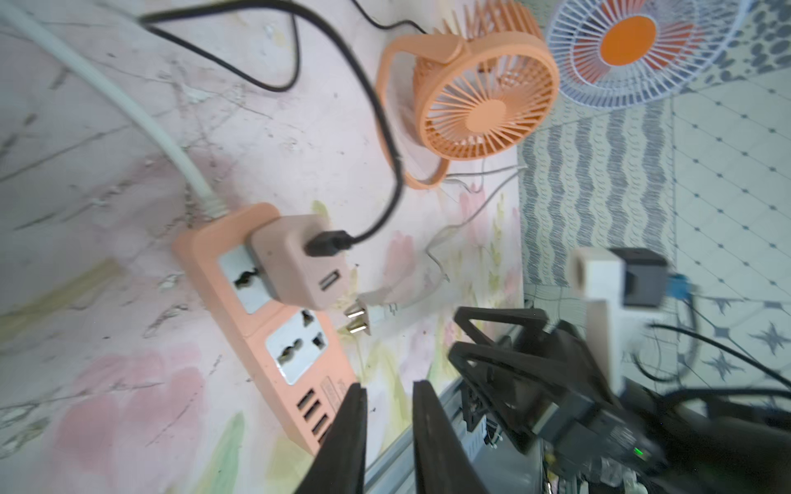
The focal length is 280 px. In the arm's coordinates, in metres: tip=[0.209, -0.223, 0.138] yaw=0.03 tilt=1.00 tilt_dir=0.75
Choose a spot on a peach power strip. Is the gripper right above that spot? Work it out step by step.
Peach power strip: pixel (297, 353)
Spot straight below the gripper: (265, 352)
Gap right in the image ≈ 0.020 m
Gap up in the image ≈ -0.005 m
Image right, in the arm's axes = (cos(yaw), sin(yaw)) = (cos(0.03), sin(0.03)) = (1.000, 0.030)
Image up, in the arm's axes = (-sin(yaw), cos(yaw)) = (-0.030, 1.000)
Move = gap right × image right + gap up × image up = 0.020 × (1.000, 0.030) + (-0.005) × (-0.030, 1.000) = (0.020, -0.004) m
Goal = tip + move = (0.209, -0.223) + (0.020, -0.004) = (0.229, -0.227) m
Distance to move = √(0.020² + (-0.004)²) = 0.02040 m
Lined up (within 0.02 m)? 0.02040 ≥ 0.02, so no
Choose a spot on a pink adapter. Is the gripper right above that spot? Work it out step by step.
Pink adapter: pixel (291, 266)
Spot straight below the gripper: (265, 352)
Gap right in the image ≈ -0.011 m, ignoring height (the point only appears right of the landing spot because of the viewpoint)
Gap up in the image ≈ 0.043 m
Image right, in the arm's axes = (cos(yaw), sin(yaw)) = (cos(0.03), sin(0.03)) = (1.000, 0.030)
Image up, in the arm's axes = (-sin(yaw), cos(yaw)) = (-0.030, 1.000)
Move = gap right × image right + gap up × image up = -0.011 × (1.000, 0.030) + 0.043 × (-0.030, 1.000) = (-0.012, 0.043) m
Goal = tip + move = (0.209, -0.223) + (-0.012, 0.043) = (0.197, -0.180) m
Distance to move = √((-0.012)² + 0.043²) = 0.045 m
Lined up (within 0.02 m)? 0.045 ≥ 0.02, so no
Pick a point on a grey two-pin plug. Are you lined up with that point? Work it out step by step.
Grey two-pin plug: pixel (364, 318)
Spot straight below the gripper: (265, 352)
Gap right in the image ≈ 0.100 m
Gap up in the image ≈ 0.004 m
Image right, in the arm's axes = (cos(yaw), sin(yaw)) = (cos(0.03), sin(0.03)) = (1.000, 0.030)
Image up, in the arm's axes = (-sin(yaw), cos(yaw)) = (-0.030, 1.000)
Move = gap right × image right + gap up × image up = 0.100 × (1.000, 0.030) + 0.004 × (-0.030, 1.000) = (0.100, 0.007) m
Goal = tip + move = (0.209, -0.223) + (0.100, 0.007) = (0.309, -0.216) m
Distance to move = √(0.100² + 0.007²) = 0.100 m
Lined up (within 0.02 m)? 0.100 ≥ 0.02, so no
